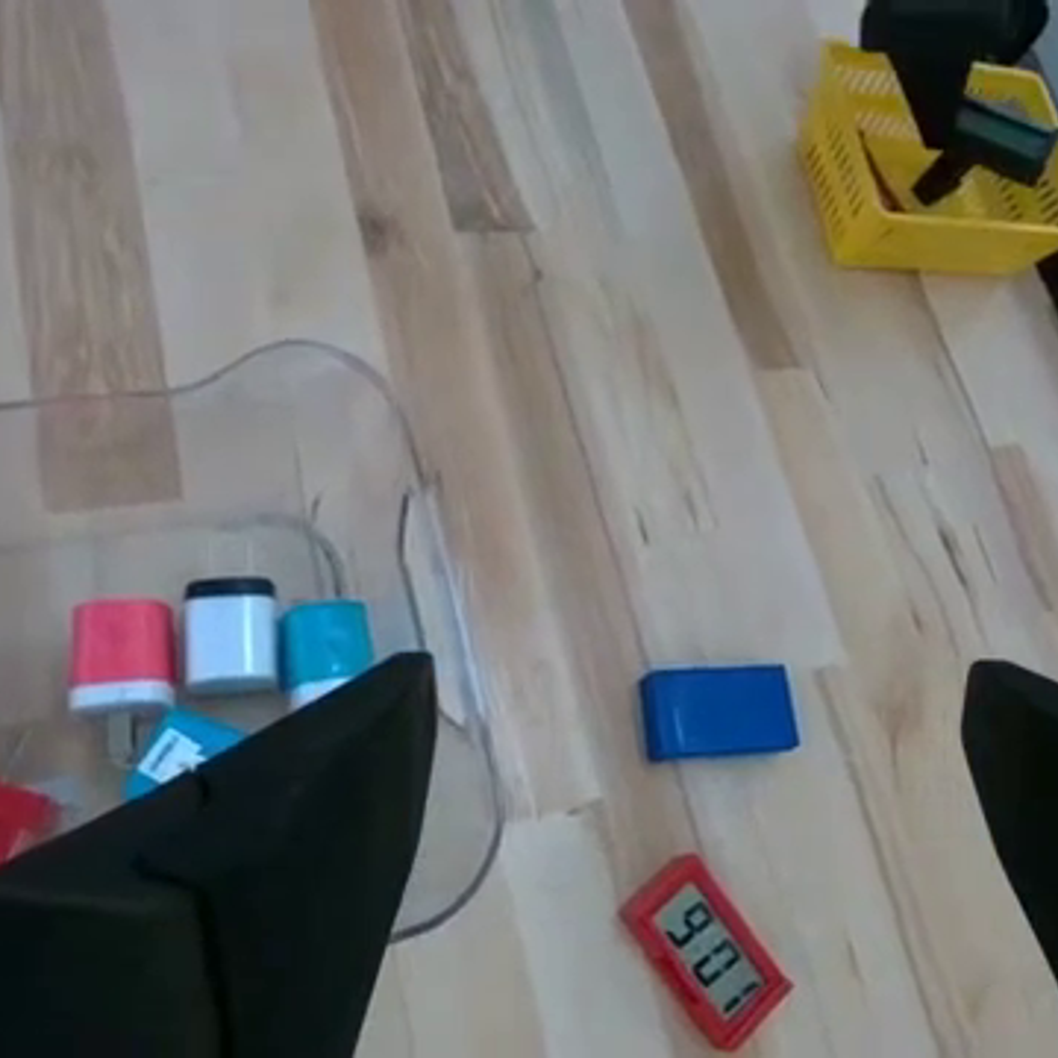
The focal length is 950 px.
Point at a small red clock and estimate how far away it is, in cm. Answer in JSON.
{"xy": [709, 956], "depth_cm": 35.3}
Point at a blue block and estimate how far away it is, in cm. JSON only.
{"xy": [715, 709], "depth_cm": 38.5}
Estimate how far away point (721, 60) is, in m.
0.549
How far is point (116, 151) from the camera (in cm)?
40.0
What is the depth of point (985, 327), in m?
0.546
